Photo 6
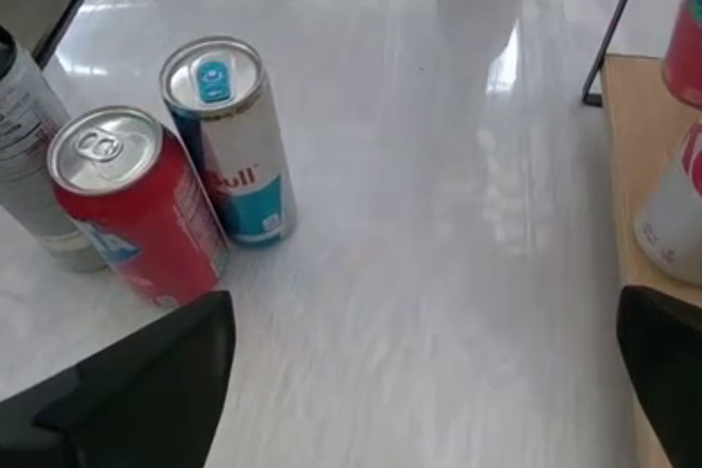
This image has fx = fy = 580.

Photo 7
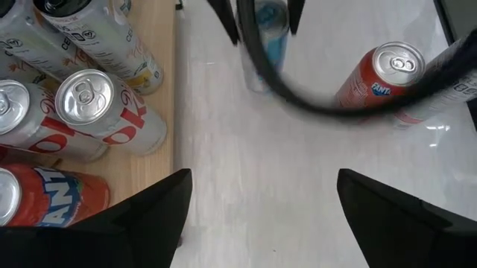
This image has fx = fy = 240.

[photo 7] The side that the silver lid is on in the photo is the right.
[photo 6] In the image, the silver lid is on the left.
